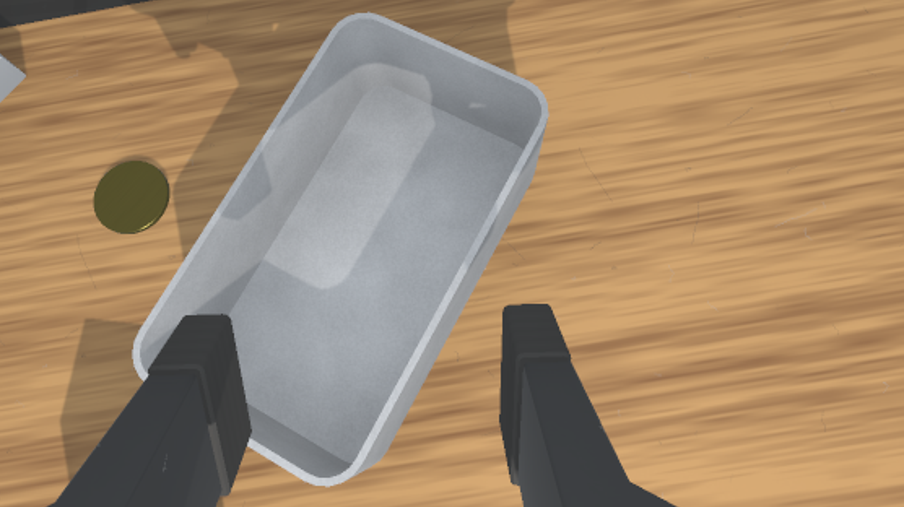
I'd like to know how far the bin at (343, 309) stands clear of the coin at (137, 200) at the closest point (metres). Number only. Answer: 0.037
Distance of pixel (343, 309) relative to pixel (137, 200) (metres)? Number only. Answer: 0.079
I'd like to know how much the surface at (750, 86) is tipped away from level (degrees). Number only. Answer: 0
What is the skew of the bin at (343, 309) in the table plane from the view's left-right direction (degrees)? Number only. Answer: 62
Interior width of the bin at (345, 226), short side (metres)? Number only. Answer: 0.061
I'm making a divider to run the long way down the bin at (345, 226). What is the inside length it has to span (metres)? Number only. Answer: 0.110
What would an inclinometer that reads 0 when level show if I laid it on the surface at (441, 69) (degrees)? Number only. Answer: 90
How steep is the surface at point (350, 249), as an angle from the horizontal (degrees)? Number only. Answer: 0
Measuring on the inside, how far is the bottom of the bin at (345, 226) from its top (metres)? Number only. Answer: 0.037
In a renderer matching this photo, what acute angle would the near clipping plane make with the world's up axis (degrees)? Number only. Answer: 76
